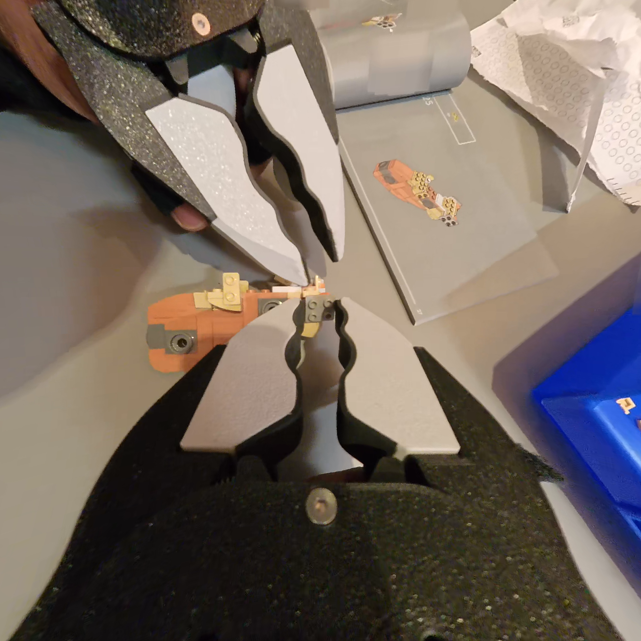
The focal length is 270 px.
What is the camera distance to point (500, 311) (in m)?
0.193

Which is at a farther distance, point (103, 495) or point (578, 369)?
point (578, 369)

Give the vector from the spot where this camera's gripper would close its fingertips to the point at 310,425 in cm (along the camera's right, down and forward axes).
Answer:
(-0.6, 7.1, 1.4)

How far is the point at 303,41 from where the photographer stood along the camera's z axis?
0.114 meters

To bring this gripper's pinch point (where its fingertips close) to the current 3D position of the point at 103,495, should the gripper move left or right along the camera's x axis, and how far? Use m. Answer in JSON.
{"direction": "left", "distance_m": 0.044}

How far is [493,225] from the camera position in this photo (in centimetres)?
20.8

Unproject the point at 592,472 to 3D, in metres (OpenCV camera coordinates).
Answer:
(0.151, 0.085, 0.150)

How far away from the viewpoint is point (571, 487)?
0.166 m

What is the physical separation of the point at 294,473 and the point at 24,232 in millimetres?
220

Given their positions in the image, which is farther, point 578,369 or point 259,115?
point 578,369

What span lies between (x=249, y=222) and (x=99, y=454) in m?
0.144

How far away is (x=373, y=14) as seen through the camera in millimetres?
248

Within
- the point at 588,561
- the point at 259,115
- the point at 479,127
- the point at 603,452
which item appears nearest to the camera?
the point at 259,115

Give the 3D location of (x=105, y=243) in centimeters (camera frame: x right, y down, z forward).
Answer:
(-13.7, -4.9, 17.1)

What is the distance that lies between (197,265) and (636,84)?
36.3cm

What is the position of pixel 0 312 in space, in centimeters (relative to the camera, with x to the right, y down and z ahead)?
(-18.2, -0.4, 15.3)

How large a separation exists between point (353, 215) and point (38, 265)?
0.203 metres

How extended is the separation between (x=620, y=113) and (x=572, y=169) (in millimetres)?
46

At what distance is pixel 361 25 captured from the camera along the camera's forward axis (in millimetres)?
205

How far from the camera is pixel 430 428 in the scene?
0.223 ft

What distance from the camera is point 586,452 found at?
14.1 centimetres

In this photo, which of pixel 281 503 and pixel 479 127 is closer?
pixel 281 503

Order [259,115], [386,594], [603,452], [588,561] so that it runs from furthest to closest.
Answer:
[588,561], [603,452], [259,115], [386,594]

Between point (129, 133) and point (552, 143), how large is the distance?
13.00 inches

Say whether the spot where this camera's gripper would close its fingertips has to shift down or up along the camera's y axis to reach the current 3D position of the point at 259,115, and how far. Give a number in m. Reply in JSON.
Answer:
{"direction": "up", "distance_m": 0.076}

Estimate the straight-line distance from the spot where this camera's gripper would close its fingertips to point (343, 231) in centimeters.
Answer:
4.1

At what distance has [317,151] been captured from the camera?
0.415ft
